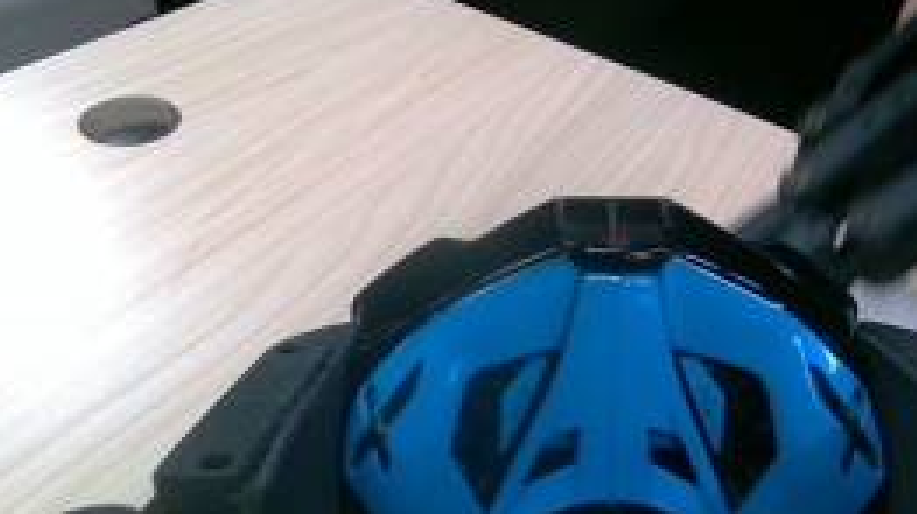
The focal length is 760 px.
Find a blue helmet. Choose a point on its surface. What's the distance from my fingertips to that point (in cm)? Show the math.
Where the fingertips would meet: pixel (601, 368), depth: about 11.2 cm
Blue helmet: pixel (610, 445), depth: about 7.9 cm
Forward = object depth - fingertip depth = 7.9 - 11.2 = -3.3 cm
Right of the fingertips: about -0.2 cm
Down from the fingertips: about 0.6 cm
Straight-line distance = sqrt(forward^2 + right^2 + down^2) = sqrt((-3.3)^2 + (-0.2)^2 + 0.6^2) = 3.4 cm
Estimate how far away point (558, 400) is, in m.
0.080
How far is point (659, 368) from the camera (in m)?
0.079
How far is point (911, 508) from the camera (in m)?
0.081
